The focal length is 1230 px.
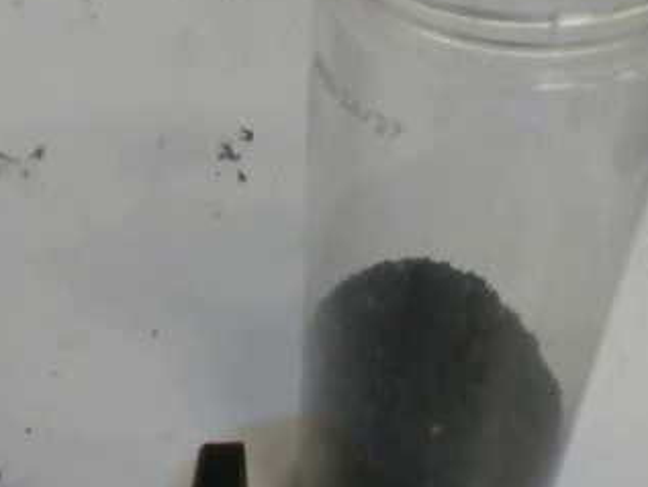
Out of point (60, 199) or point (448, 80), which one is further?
point (60, 199)

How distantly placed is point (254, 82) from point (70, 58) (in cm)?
6.7

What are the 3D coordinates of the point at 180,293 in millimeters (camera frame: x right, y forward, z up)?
(-43, 365, -15)

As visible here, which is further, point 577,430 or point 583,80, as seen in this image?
point 577,430

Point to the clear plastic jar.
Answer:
[491,183]

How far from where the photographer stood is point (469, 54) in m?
0.184

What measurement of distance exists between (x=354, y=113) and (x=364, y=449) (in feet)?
0.296

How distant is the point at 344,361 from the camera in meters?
0.249

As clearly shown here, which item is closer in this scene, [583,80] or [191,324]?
[583,80]

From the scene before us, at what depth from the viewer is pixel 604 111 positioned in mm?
192

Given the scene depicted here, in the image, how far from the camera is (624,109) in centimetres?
19.4

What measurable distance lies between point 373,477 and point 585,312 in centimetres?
6.4

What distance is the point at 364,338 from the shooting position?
0.239m

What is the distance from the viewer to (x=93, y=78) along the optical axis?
1.420ft

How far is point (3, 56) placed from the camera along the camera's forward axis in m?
0.440

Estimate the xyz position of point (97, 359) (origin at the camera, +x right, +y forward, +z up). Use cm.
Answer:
(-6.4, 34.7, -3.3)

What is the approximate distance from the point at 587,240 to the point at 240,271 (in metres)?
0.172

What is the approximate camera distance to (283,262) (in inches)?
14.76
